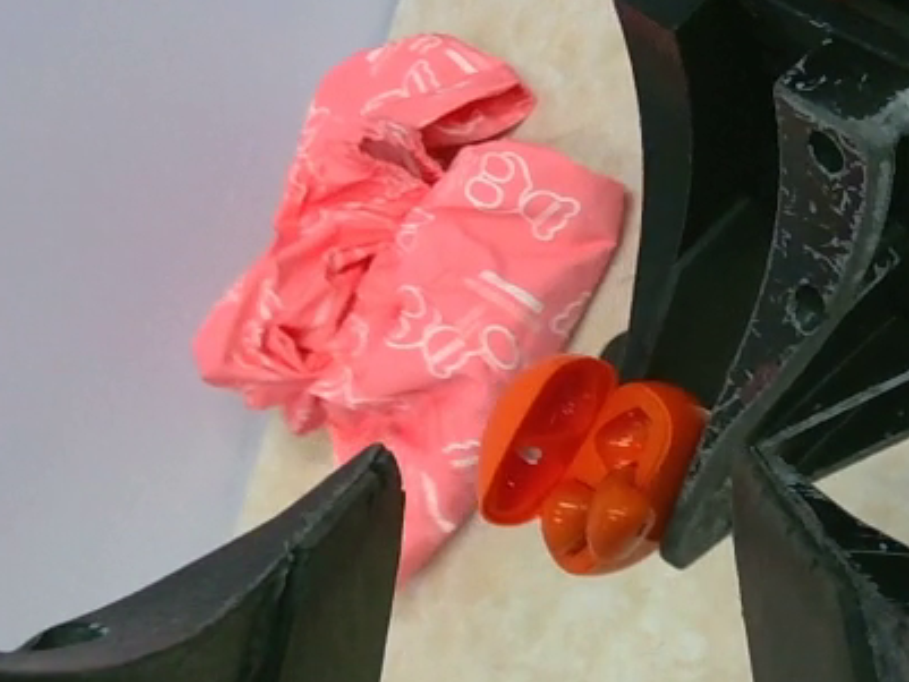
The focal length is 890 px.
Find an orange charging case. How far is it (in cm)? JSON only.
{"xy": [583, 452], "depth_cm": 20.1}
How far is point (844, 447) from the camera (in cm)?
20.2
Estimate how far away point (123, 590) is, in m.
0.67
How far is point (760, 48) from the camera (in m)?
0.16
